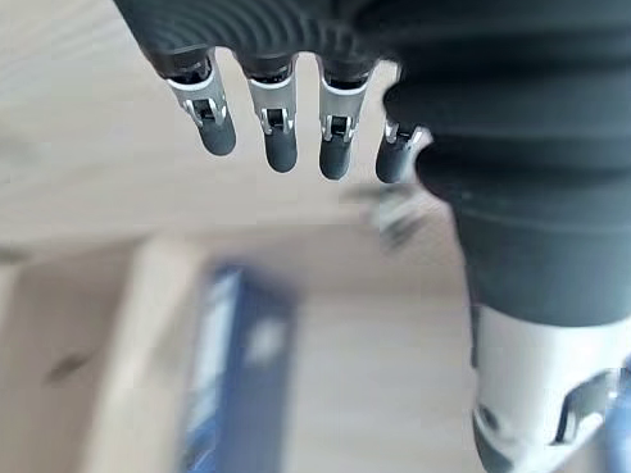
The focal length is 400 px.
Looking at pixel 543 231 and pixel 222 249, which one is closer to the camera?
pixel 543 231

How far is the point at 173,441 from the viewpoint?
16.91 inches

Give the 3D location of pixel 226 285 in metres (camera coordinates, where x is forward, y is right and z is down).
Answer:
(0.463, -0.104, 0.057)

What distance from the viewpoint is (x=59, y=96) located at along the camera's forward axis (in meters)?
0.27

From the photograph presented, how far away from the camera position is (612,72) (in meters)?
0.04

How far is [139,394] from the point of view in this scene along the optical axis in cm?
41.0

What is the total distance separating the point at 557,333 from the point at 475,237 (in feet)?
0.07

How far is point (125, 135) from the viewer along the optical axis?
28.2cm

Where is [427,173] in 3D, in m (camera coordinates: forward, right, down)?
(0.069, 0.019, -0.010)

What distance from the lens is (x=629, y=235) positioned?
54 mm

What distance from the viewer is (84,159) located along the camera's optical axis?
306 millimetres

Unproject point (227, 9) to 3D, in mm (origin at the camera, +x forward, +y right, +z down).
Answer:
(74, -15, -39)

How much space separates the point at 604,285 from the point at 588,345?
0.041ft

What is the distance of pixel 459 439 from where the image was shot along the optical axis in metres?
0.53

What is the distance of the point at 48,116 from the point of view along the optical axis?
0.912 feet

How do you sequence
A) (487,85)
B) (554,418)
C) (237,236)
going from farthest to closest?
1. (237,236)
2. (554,418)
3. (487,85)

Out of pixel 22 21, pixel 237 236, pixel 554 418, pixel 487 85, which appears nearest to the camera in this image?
pixel 487 85

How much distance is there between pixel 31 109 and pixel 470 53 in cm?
31.3

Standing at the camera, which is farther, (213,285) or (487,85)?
(213,285)

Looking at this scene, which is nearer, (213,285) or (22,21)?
(22,21)

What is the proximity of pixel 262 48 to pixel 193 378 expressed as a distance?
44.0cm

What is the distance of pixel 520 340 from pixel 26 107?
1.062 feet

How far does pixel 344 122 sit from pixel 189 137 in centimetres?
15.0
